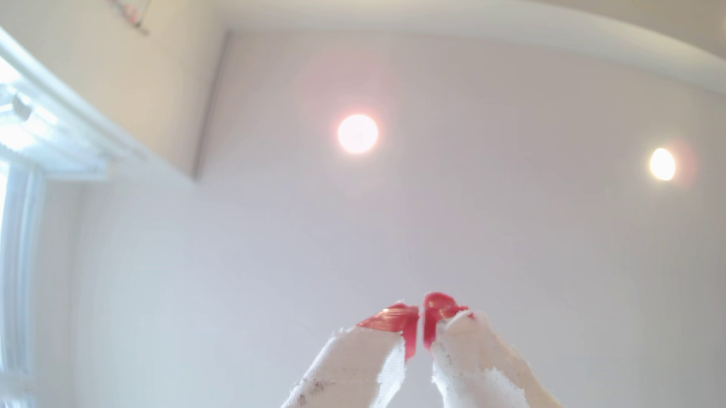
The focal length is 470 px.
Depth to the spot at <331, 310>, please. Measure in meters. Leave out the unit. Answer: 1.045
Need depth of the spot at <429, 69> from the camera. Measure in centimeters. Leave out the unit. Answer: 116.7
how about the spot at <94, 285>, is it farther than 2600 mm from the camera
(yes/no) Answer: No
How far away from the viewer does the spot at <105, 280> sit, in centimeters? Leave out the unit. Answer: 107.9
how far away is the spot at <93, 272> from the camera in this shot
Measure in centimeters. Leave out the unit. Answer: 108.3
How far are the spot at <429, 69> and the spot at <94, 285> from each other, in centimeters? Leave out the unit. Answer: 111.2
